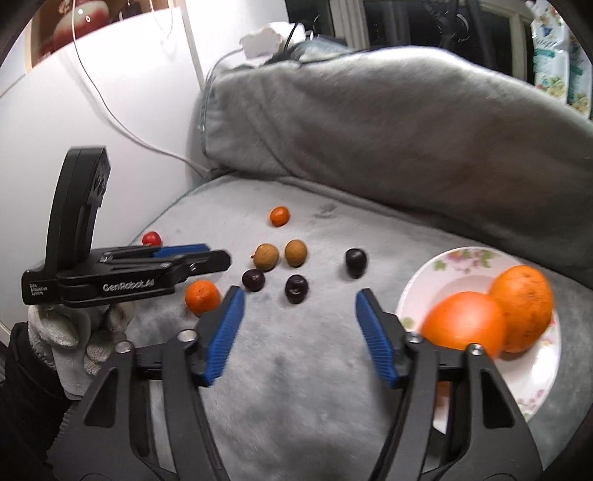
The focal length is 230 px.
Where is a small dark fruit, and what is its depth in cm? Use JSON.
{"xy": [297, 286], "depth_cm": 20.5}
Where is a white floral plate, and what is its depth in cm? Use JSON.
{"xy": [460, 269], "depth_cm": 17.6}
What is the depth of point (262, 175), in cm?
39.2
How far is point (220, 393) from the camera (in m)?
0.15
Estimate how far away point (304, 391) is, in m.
0.15
